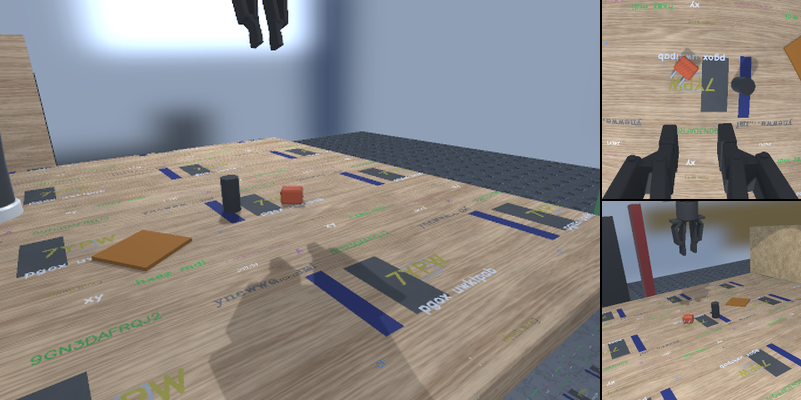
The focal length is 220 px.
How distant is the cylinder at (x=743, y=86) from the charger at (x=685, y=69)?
0.098 metres
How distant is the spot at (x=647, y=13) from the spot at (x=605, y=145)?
0.258 metres
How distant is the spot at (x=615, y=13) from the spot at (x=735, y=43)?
0.227 metres
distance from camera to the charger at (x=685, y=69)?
Estimated at 0.354 metres.
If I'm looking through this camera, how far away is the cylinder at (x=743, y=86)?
It's about 0.337 metres away.
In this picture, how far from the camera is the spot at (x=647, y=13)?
The spot at (x=647, y=13) sits about 0.358 metres away.
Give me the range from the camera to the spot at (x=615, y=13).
Around 0.352 metres.
